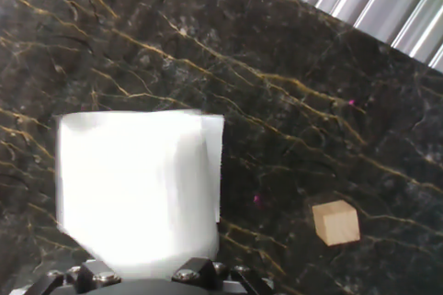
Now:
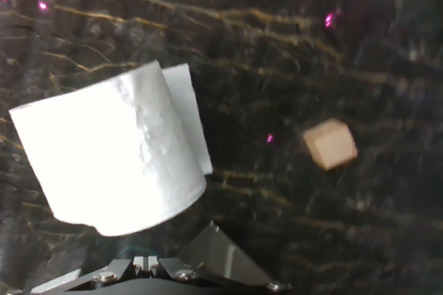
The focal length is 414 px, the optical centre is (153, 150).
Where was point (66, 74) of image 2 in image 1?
[107, 94]
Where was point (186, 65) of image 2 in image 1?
[221, 116]
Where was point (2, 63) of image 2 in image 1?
[49, 68]
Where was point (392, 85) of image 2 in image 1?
[405, 180]
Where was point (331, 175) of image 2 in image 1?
[328, 253]
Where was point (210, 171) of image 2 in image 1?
[218, 219]
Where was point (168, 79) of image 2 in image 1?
[204, 125]
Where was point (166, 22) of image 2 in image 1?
[212, 70]
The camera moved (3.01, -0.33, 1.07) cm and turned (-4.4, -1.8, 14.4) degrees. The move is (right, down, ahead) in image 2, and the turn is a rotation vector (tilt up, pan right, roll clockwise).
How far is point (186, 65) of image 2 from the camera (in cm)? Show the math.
In image 1: (221, 116)
Lens distortion: small
With the camera's turn undone = (221, 116) rotated by (4.4, 1.8, -14.4) degrees = (220, 66)
Disparity in x = 220 - 186 = 34 px
Pixels from centre = 220 - 153 = 67 px
Depth = (focal length * move right - pixels from centre * move ahead) / disparity = (414 * 3.01 - 67 * 1.07) / 34 = (1246.14 - 71.69) / 34 = 1174.45 / 34 = 34.5 cm
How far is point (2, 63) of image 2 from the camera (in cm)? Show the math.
In image 1: (49, 68)
Lens distortion: small
With the camera's turn undone = (49, 68) rotated by (4.4, 1.8, -14.4) degrees = (40, 63)
Disparity in x = 40 - 2 = 38 px
Pixels from centre = 40 - 153 = -113 px
Depth = (focal length * move right - pixels from centre * move ahead) / disparity = (414 * 3.01 - (-113) * 1.07) / 38 = (1246.14 - (-120.91)) / 38 = 1367.05 / 38 = 36.0 cm
